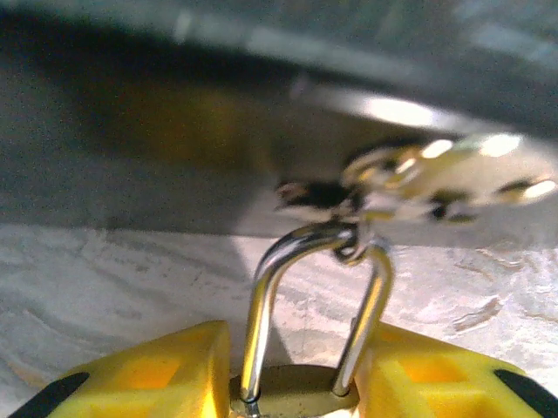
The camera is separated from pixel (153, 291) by 3.6 inches.
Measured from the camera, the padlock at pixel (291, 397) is 3.2 inches away.
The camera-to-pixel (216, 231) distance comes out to 3.7 inches.
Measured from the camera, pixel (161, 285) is 3.7 inches away.
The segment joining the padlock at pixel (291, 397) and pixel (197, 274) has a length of 1.6 inches.
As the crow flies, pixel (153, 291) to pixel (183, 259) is 0.5 inches.
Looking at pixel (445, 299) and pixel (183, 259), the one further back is pixel (445, 299).
